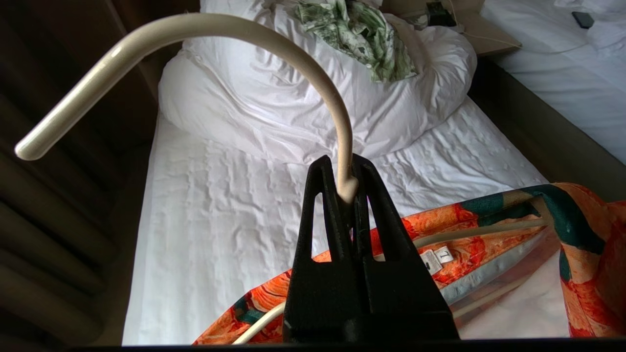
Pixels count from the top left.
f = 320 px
Does the camera see point (95, 222) at a greater distance than point (169, 308)? Yes
What's the extra depth of point (108, 122) beyond point (205, 306)? I need it in centimetres. Number only. 101.1
Give the depth of point (276, 143) relative to the camera. I need it in centimetres. Number only. 102.8
How far away from the viewer does point (151, 315) sit? I need it in centimetres. Number only. 75.8
Can you measure point (276, 143) to point (95, 222)? I need it in centimetres. Number only. 115.5
depth of point (332, 54)
I need it in centimetres. Number only. 88.1
If you measured straight from point (205, 306) to point (169, 308) with a ruler, what would you get? I need it in centimetres. Number only. 8.9
